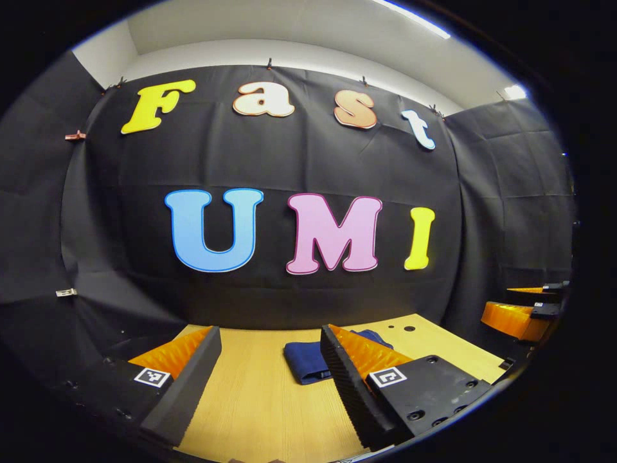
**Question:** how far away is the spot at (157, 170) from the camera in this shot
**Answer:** 595 millimeters.

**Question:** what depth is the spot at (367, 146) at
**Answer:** It's 783 millimeters away.

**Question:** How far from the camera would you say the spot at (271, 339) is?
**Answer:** It's 711 millimeters away.

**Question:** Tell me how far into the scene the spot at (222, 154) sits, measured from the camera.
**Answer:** It's about 654 millimeters away.

